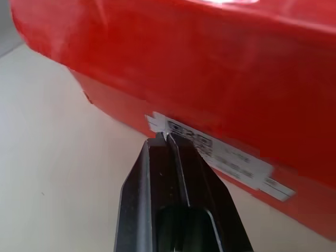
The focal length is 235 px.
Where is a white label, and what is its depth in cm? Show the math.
Pixel: (217, 158)
Edge pixels: (147, 119), (294, 192)
Apparent size = √((294 - 147)² + (192 - 119)²) = 164 px
Real size ≈ 6.5 cm
Depth = focal length · real size / apparent size = 235 · 6.5 / 164 = 9.3 cm
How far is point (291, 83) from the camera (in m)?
0.06
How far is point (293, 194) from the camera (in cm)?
8.8
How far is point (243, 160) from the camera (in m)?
0.09
